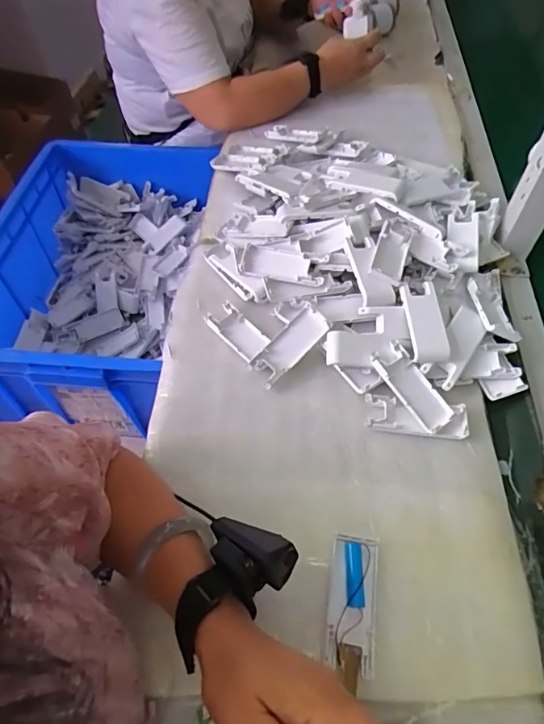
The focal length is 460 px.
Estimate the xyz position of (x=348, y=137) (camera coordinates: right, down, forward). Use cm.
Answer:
(13.2, -39.0, 79.4)

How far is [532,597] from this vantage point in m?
0.39

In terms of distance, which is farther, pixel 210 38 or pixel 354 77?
pixel 354 77

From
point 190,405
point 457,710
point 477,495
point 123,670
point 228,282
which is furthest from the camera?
point 228,282

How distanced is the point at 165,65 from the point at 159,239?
28.9 cm

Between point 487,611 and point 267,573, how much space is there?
202 mm

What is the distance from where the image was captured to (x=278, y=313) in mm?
551

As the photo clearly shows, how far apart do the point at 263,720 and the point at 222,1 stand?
103.7 cm

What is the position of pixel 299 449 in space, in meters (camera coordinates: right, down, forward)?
(0.027, 0.089, 0.463)

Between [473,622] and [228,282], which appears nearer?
[473,622]

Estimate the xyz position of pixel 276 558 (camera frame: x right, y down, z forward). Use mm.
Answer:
(3, 138, 322)

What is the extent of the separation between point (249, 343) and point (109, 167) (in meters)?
0.59

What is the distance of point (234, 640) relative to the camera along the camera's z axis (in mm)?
285

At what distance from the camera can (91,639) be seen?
0.29 metres

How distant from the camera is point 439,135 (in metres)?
0.79

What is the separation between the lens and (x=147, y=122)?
956 millimetres

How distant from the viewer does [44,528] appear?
0.29 m

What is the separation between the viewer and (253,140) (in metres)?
0.76

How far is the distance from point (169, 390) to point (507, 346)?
378mm

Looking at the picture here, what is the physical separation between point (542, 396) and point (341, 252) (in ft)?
0.91

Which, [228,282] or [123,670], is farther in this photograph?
[228,282]

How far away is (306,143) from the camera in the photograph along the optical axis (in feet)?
2.45

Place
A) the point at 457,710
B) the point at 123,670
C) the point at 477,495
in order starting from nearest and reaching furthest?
the point at 123,670
the point at 457,710
the point at 477,495
